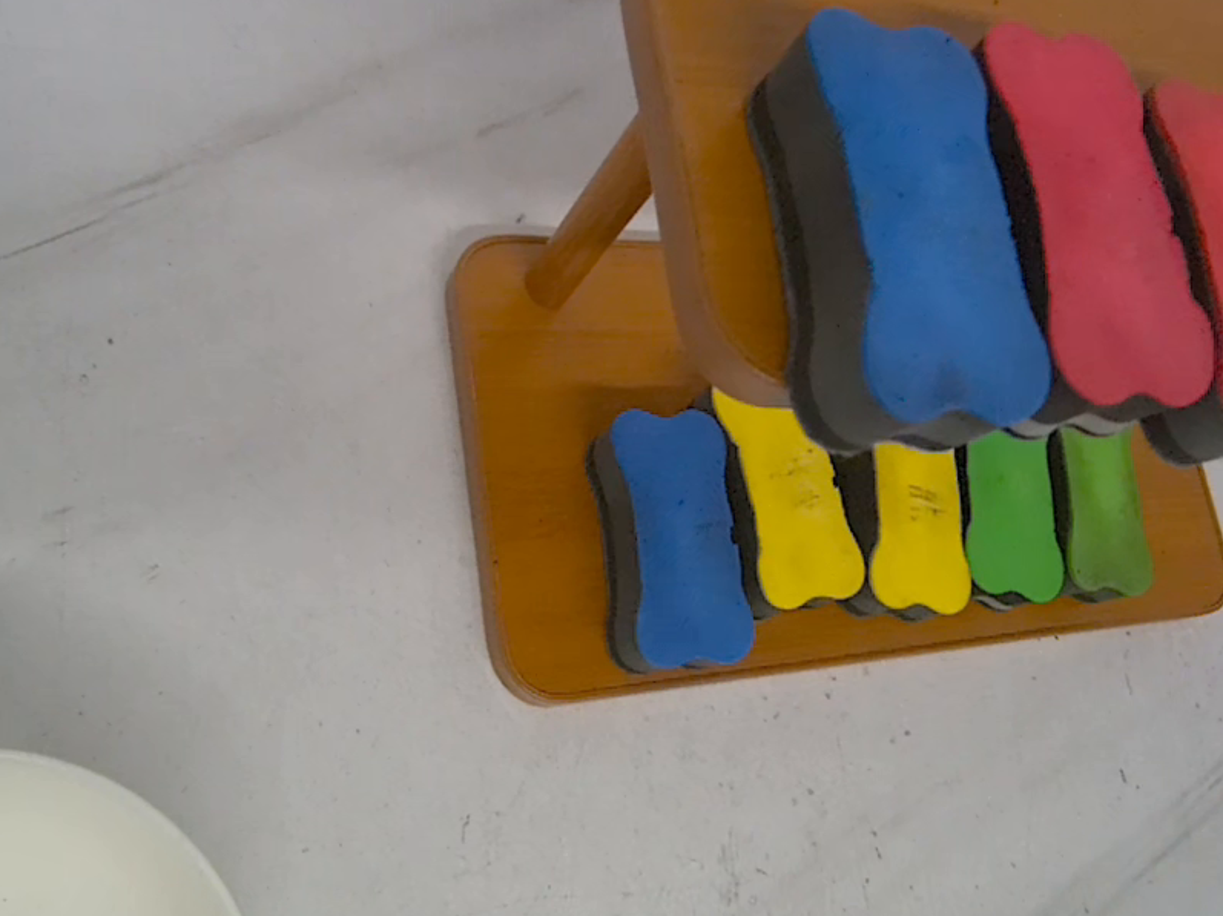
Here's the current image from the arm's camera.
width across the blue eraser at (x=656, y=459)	3.7 cm
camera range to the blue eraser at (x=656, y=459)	29.8 cm
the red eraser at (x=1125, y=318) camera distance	18.1 cm
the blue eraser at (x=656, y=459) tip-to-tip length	6.7 cm
